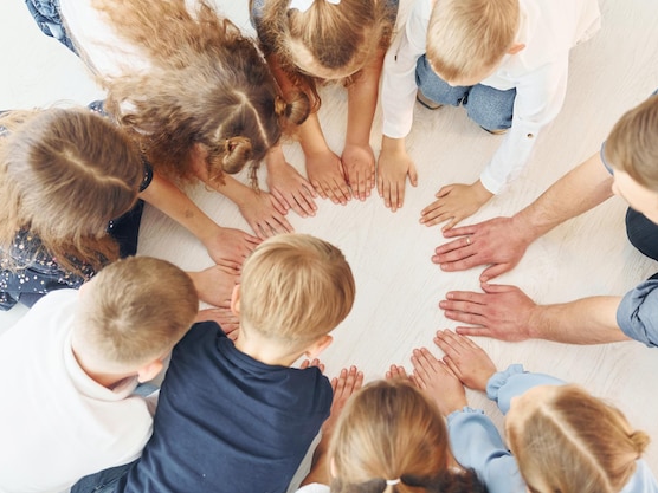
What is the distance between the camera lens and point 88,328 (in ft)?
2.79

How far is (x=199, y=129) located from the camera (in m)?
1.02

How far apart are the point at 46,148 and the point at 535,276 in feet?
3.05

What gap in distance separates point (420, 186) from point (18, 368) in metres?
0.82

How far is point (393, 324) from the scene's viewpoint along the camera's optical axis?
124 centimetres

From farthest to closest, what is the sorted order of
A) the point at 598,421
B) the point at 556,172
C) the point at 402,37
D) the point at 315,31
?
the point at 556,172
the point at 402,37
the point at 315,31
the point at 598,421

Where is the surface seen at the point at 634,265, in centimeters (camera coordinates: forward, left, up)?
(125, -63, -4)

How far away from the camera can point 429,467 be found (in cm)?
75

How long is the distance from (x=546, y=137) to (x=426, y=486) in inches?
33.9

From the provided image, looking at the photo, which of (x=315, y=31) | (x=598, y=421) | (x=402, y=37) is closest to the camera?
(x=598, y=421)

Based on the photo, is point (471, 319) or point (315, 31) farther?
point (471, 319)

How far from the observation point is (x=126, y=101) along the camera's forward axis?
107 cm

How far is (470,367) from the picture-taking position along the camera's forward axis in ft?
3.92

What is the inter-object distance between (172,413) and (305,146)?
0.63m

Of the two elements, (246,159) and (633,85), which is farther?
(633,85)

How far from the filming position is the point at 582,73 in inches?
52.9

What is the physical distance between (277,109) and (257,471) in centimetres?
58

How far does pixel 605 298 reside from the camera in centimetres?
110

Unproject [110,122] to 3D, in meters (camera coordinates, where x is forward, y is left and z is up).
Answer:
(0.99, 0.35, 0.20)

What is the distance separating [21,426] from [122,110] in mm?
536

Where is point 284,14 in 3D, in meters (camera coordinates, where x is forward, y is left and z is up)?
(0.96, 0.07, 0.36)

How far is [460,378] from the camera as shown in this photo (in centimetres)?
120

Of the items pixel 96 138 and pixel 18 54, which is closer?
pixel 96 138
